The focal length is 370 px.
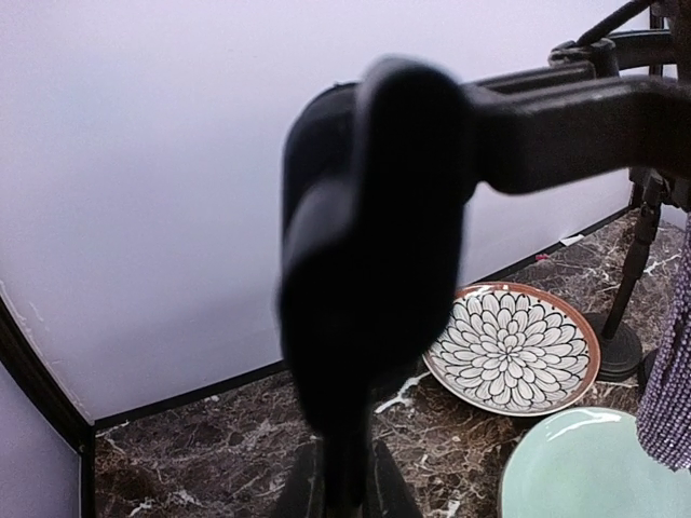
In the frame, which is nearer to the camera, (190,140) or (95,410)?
(190,140)

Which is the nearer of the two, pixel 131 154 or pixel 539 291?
pixel 131 154

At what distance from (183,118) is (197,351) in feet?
0.812

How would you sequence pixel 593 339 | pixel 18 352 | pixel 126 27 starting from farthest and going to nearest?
pixel 593 339
pixel 18 352
pixel 126 27

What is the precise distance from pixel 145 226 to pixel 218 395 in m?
0.202

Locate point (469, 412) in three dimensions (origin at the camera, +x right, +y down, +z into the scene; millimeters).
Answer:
(131, 150, 329)

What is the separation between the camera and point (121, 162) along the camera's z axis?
0.276 m

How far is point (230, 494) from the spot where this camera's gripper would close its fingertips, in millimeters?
260

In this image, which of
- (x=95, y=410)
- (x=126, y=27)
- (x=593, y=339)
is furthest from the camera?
(x=95, y=410)

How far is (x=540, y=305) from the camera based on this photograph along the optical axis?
41.2 cm

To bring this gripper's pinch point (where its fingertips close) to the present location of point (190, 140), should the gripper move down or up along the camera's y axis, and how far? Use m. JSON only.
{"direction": "up", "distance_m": 0.158}

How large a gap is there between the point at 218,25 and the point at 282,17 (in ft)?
0.188

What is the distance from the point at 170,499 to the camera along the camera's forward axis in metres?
0.269

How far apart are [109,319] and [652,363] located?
600 millimetres

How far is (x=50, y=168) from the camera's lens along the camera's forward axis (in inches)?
9.75

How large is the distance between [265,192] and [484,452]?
1.046 feet

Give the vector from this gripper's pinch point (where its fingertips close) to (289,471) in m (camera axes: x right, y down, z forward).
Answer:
(-0.045, 0.138, 0.206)

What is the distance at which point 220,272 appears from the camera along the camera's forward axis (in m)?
0.361

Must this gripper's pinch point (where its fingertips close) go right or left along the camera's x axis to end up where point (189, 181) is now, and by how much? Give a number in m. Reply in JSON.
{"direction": "left", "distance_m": 0.134}

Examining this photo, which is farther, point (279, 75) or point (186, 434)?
point (186, 434)

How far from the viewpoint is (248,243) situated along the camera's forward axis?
360 mm

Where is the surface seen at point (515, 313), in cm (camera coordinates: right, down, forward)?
(22.4, 6.6, 42.4)

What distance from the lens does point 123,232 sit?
0.302 metres

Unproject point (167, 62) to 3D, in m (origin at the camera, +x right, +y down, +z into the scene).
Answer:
(-0.141, -0.165, 0.257)

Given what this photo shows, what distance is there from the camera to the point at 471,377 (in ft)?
1.169

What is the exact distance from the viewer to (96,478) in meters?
0.281

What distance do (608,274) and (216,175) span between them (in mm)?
575
